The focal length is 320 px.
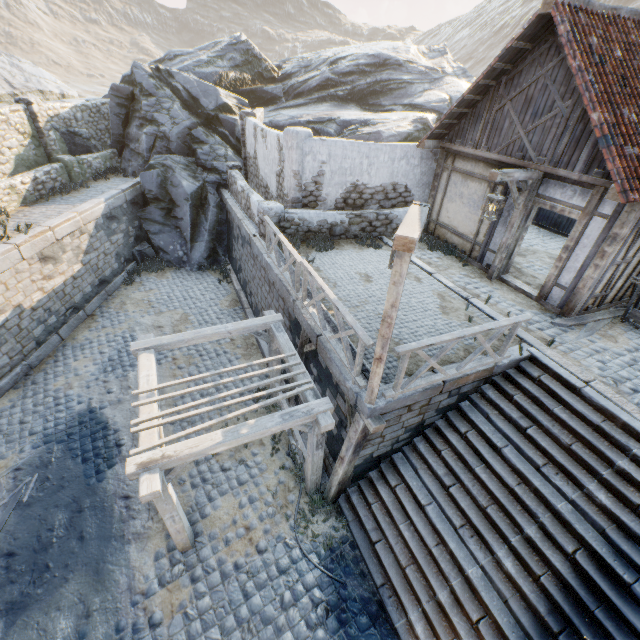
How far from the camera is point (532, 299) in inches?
339

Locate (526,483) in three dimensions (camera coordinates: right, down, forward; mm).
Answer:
(3726, 2950, 5773)

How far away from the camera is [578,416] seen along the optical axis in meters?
5.92

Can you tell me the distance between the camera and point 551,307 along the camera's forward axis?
820 centimetres

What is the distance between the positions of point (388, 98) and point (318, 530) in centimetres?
2342

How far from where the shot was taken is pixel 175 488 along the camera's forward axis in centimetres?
734

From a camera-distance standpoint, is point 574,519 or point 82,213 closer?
point 574,519

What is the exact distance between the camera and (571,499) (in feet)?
17.5

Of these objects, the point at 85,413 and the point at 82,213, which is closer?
the point at 85,413

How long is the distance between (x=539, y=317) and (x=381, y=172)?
6.57m

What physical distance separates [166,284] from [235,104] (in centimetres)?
1038

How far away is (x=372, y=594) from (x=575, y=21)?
38.4 ft

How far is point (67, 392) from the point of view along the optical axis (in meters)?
9.34

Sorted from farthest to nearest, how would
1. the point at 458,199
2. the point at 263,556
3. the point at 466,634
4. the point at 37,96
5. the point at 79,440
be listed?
the point at 37,96 > the point at 458,199 > the point at 79,440 > the point at 263,556 > the point at 466,634

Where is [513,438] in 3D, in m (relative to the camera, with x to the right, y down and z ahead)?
(3.72, 2.28, 6.16)

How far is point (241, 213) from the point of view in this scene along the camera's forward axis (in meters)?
12.9

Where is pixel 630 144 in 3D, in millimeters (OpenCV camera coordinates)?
(5955, -3366, 6137)

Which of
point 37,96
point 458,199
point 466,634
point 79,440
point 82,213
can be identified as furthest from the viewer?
point 37,96

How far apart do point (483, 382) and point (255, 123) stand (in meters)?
12.4

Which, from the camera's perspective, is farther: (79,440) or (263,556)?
(79,440)

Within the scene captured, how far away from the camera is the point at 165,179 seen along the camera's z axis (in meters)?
15.0

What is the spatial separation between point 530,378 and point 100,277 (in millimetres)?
15039

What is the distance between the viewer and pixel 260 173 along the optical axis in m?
13.2
